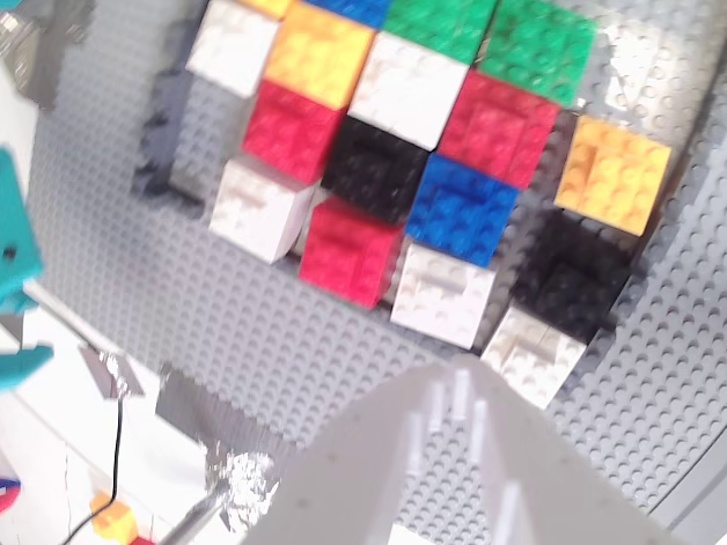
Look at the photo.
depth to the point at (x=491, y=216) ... 19.9 cm
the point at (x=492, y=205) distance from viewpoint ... 19.8 cm
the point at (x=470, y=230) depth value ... 20.4 cm
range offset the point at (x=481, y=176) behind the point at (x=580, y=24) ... 2.7 cm
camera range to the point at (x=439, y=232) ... 20.8 cm
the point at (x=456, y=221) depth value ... 20.4 cm
